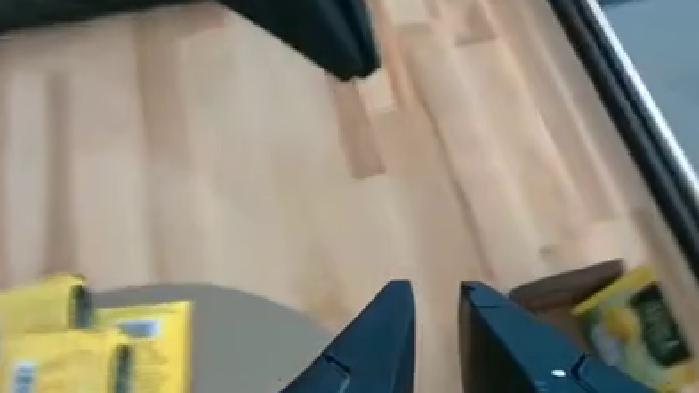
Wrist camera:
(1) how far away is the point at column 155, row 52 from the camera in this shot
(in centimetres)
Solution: 48.4 centimetres
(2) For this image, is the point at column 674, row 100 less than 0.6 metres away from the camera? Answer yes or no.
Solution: No
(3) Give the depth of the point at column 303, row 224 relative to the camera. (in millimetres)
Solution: 408 millimetres
